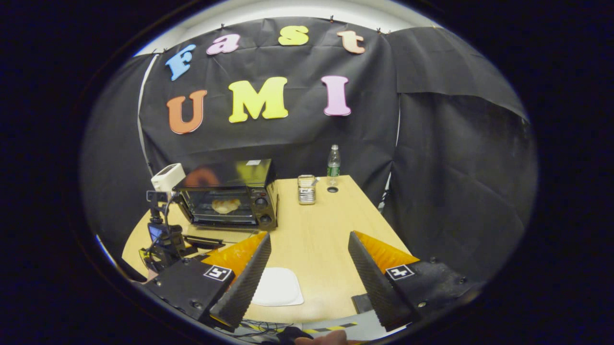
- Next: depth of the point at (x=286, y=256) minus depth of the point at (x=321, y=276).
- Depth difference is 66 millimetres.
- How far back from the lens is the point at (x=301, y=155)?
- Depth: 928 millimetres.
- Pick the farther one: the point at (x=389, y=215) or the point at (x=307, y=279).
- Looks like the point at (x=389, y=215).
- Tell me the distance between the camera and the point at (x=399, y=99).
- It's roughly 853 millimetres from the lens.
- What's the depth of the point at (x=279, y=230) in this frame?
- Somewhere near 469 millimetres.
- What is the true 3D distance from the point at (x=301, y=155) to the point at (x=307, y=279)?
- Roughly 766 millimetres.
